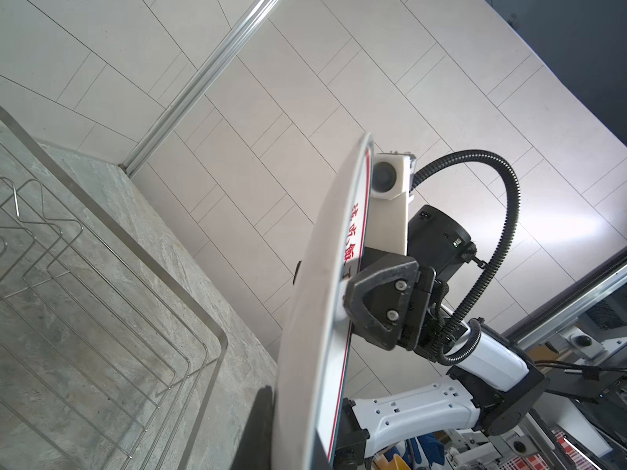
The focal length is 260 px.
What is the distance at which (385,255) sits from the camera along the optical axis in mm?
205

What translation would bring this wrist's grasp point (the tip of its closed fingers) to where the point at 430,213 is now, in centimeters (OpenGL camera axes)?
(13.6, 7.6, -21.5)

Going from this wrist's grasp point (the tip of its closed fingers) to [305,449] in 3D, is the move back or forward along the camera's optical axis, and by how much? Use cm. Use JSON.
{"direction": "back", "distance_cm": 3.0}

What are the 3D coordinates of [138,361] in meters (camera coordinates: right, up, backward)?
(-0.235, -0.159, -0.313)

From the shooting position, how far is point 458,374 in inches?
18.05

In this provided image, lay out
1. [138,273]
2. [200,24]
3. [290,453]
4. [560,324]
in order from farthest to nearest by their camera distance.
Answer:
[560,324] > [200,24] > [138,273] > [290,453]

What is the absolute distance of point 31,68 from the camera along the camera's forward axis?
40.8 centimetres

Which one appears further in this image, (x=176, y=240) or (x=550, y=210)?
(x=550, y=210)

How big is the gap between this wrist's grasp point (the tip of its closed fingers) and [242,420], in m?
0.422

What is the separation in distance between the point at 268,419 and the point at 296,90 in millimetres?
782

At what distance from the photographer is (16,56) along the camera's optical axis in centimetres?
38.3

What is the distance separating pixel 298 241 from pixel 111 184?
488 millimetres

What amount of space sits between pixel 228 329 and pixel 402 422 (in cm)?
38.0

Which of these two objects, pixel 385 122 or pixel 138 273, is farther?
pixel 385 122

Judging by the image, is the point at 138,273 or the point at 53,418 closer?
the point at 53,418

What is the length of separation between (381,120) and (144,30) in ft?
1.888

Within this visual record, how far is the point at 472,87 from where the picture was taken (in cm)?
73.2

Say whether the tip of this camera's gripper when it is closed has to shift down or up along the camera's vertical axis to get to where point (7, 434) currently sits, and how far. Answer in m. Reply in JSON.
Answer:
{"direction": "down", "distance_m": 0.101}

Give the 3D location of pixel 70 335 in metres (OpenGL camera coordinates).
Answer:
(-0.294, -0.113, -0.271)

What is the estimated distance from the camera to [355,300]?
16.3 cm

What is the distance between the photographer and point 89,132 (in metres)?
0.572

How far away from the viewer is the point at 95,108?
1.785 ft

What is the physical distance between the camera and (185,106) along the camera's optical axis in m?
0.722

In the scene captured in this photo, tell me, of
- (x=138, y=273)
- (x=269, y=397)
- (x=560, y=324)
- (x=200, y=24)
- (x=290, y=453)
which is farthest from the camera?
(x=560, y=324)

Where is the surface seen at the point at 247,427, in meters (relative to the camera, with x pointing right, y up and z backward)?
(-0.018, -0.050, -0.067)

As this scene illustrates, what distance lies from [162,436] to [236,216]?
536mm

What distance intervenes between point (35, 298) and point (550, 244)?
1.021 metres
